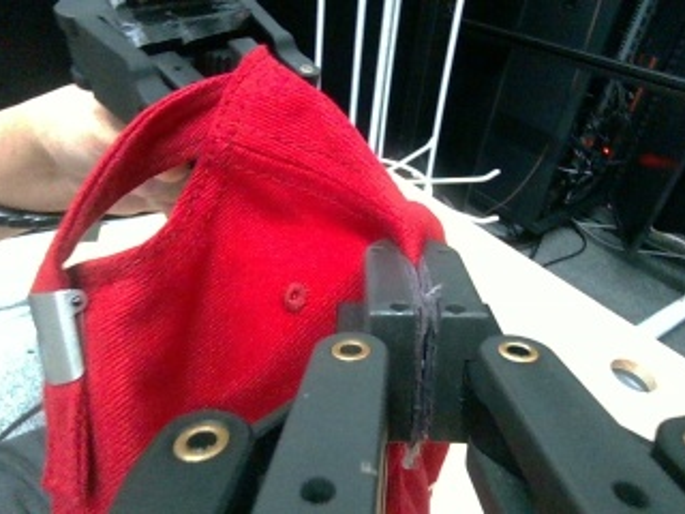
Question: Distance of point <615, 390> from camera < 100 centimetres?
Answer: yes

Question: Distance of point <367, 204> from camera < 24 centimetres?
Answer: yes

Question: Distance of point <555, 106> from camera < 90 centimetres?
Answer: no

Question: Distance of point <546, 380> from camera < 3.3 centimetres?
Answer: no

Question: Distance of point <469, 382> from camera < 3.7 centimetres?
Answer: no

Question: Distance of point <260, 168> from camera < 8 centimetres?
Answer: no

